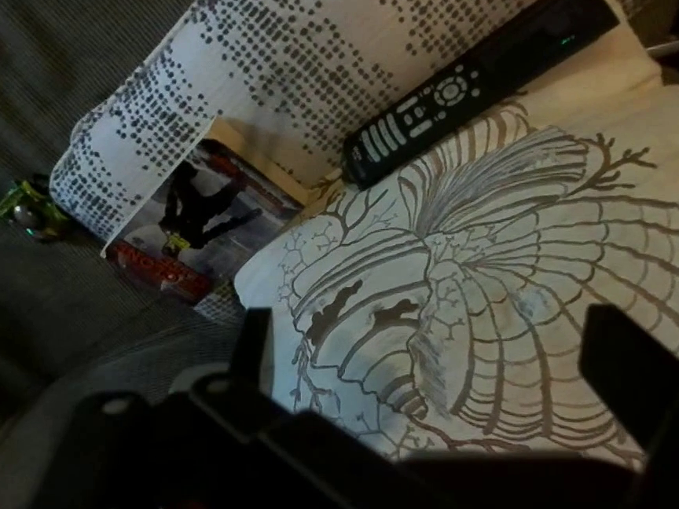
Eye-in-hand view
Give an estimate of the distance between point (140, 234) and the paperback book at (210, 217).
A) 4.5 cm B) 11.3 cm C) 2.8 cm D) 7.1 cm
D
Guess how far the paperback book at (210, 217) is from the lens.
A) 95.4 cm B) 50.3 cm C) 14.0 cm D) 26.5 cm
B
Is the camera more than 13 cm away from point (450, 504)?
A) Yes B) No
B
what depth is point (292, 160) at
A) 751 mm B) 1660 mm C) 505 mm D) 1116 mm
C
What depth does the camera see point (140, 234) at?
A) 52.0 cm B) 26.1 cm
A
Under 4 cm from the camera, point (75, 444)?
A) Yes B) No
B
